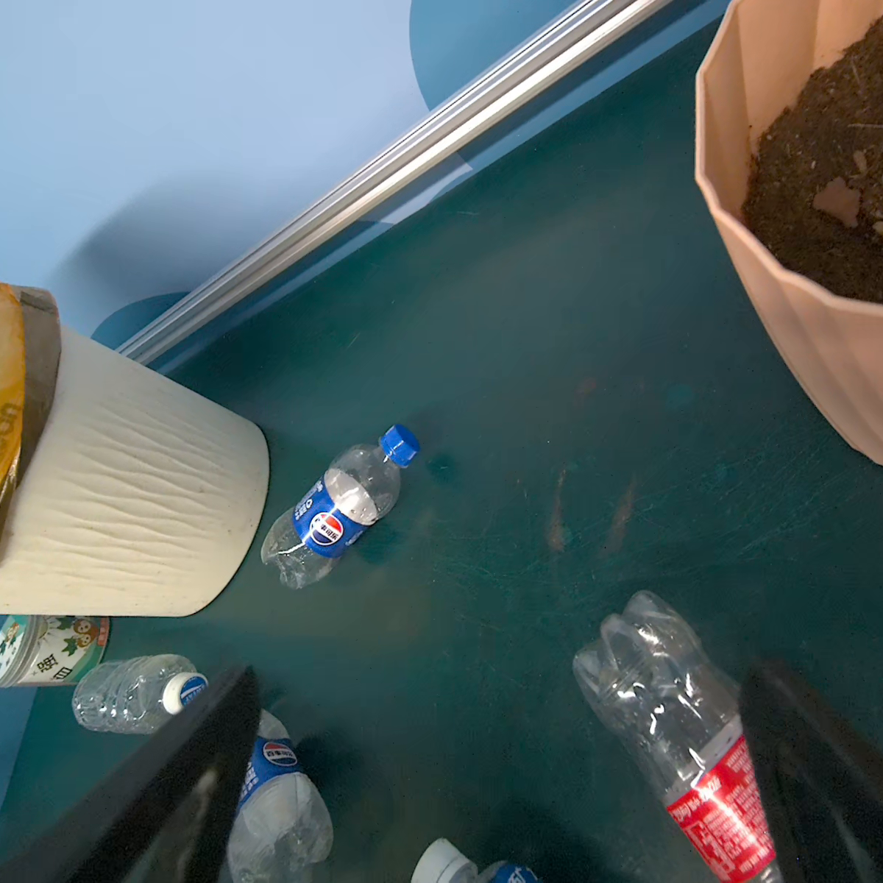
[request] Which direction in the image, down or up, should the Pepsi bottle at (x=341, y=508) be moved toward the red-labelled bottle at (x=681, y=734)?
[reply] Down
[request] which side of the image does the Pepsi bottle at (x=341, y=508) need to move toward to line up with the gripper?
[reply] Right
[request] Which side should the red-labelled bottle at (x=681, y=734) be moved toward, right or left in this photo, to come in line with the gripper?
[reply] Left
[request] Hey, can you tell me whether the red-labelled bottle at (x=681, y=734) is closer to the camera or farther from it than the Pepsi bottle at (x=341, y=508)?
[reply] Closer
